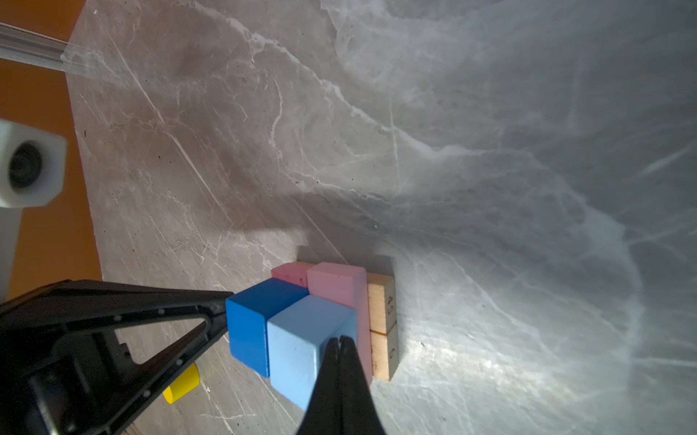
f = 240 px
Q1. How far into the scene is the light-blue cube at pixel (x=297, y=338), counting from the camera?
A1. Approx. 9.6 centimetres

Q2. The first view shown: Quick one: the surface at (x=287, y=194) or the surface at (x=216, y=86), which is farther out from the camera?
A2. The surface at (x=216, y=86)

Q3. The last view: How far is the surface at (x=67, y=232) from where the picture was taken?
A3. Approx. 47.9 centimetres

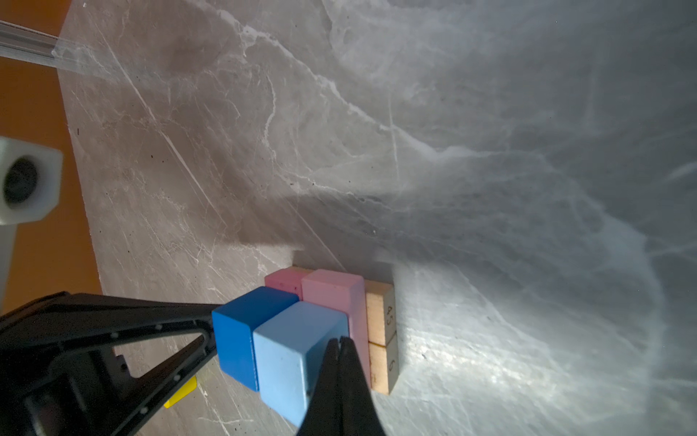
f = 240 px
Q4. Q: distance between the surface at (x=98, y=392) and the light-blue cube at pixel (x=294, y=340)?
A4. Approx. 9.7 centimetres

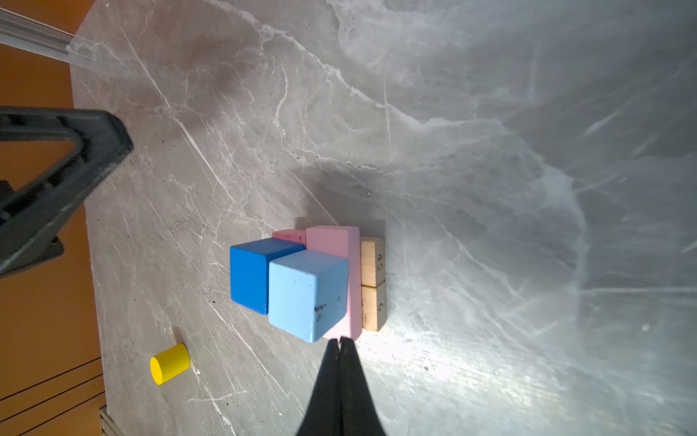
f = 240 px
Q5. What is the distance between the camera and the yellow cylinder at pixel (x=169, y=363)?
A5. Approx. 28.2 centimetres

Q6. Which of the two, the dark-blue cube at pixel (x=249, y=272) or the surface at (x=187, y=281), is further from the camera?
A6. The surface at (x=187, y=281)

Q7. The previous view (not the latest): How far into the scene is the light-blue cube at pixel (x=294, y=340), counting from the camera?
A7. Approx. 9.5 centimetres

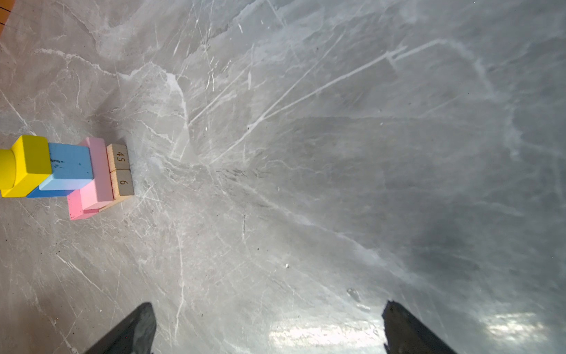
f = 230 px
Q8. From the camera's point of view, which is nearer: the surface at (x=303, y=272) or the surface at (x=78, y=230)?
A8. The surface at (x=303, y=272)

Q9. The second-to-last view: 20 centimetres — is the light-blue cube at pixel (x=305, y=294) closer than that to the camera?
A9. Yes

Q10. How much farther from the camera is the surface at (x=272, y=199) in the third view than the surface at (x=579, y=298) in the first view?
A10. 10.8 centimetres

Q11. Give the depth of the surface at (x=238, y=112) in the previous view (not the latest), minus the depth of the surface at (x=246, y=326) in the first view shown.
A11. 10.3 centimetres

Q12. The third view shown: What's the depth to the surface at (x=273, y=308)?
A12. Approx. 12.1 centimetres

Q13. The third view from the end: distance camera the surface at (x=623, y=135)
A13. Approx. 7.7 centimetres

